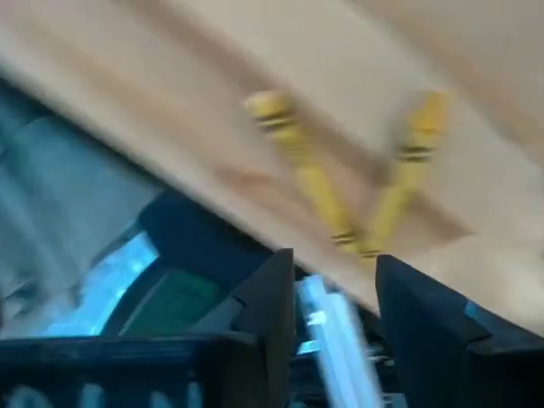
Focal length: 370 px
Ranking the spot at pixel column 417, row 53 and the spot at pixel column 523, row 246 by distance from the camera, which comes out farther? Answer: the spot at pixel column 523, row 246
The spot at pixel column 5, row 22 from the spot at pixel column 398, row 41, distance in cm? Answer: 16.1 centimetres
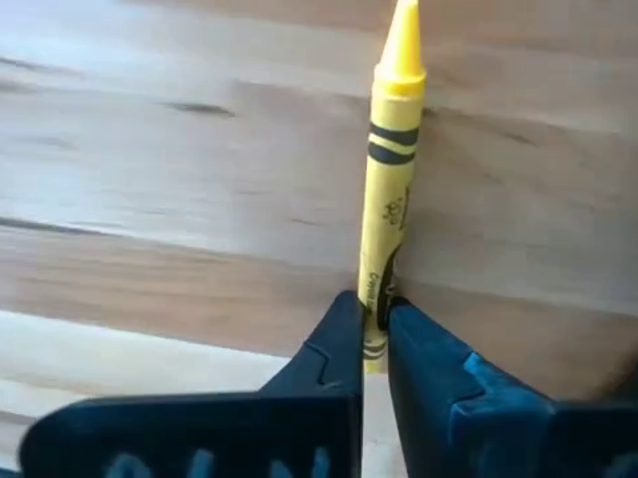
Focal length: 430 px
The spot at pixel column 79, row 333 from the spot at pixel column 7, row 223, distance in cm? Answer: 4.6 centimetres
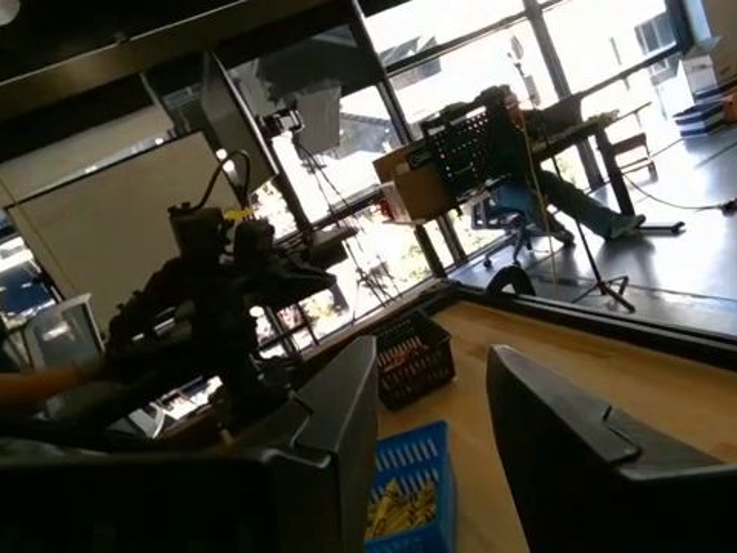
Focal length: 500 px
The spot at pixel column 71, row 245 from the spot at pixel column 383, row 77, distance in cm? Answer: 238.4 centimetres
